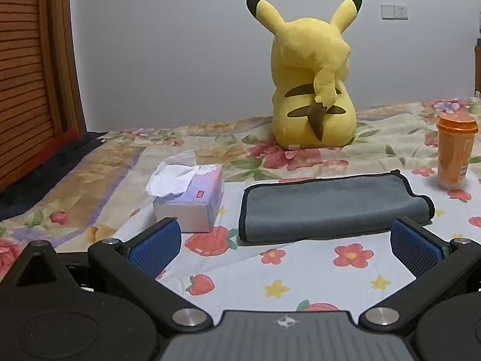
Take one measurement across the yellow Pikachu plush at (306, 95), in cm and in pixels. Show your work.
Real size ≈ 35.3 cm
Endpoints: (304, 18), (308, 147)
Size in pixels = sqrt((308 - 304)^2 + (147 - 18)^2) = 129 px
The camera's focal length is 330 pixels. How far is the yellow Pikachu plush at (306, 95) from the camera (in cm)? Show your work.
Depth = focal length * real size / size in pixels = 330 * 35.3 / 129 = 90.3 cm
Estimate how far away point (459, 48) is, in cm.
185.3
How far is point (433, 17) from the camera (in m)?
1.789
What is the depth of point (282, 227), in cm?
46.3
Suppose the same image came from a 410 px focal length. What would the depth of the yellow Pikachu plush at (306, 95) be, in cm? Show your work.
Depth = focal length * real size / size in pixels = 410 * 35.3 / 129 = 112.2 cm
